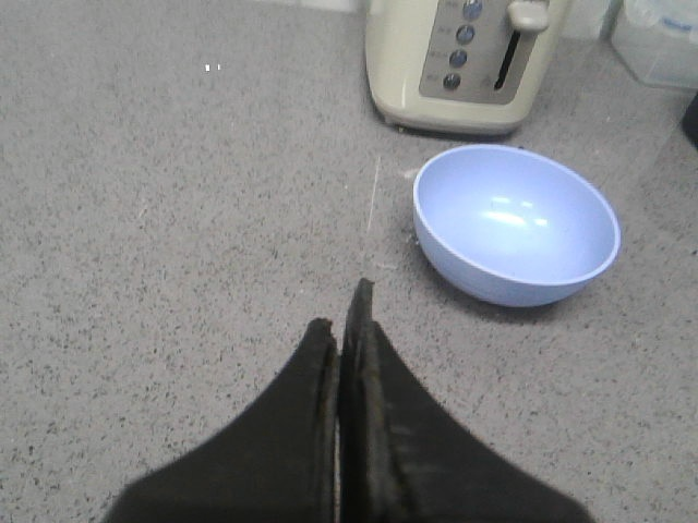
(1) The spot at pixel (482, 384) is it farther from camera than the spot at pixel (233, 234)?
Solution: no
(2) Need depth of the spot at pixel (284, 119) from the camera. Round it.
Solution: 49 cm
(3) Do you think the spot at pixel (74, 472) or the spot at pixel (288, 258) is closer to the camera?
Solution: the spot at pixel (74, 472)
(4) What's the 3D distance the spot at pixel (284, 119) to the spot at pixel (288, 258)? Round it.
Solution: 17 cm
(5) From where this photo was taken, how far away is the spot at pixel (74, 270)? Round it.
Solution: 34 cm
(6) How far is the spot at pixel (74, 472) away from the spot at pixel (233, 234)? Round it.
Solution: 17 cm
